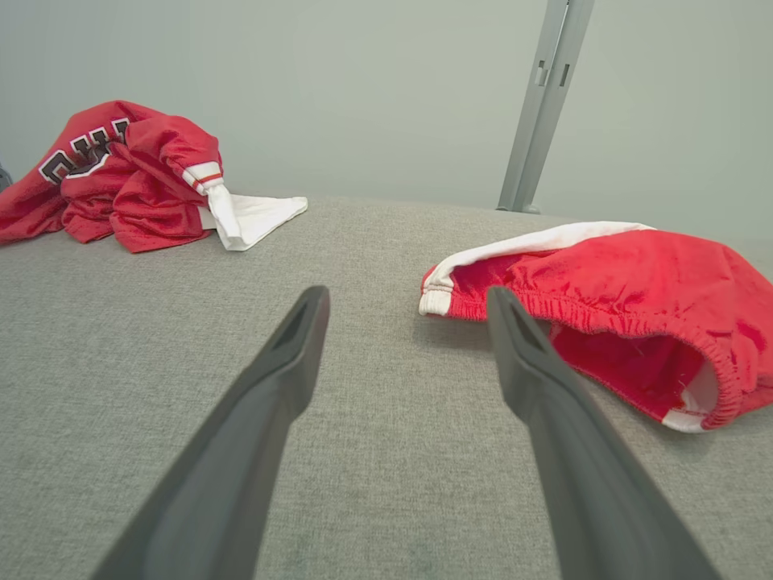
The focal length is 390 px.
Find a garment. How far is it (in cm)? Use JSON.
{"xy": [676, 327], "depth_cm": 19.3}
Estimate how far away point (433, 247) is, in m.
0.347
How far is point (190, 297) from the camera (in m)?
0.264
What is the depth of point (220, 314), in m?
0.253
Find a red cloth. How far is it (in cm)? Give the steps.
Position in the image: (104, 188)
Opposite edges: (89, 240), (96, 107)
Size in the image = √((96 - 89)² + (240 - 107)²) = 133 px
Physical size ≈ 10.8 cm
Distance from the camera = focal length × physical size / size in the image = 390 × 10.8 / 133 = 31.7 cm
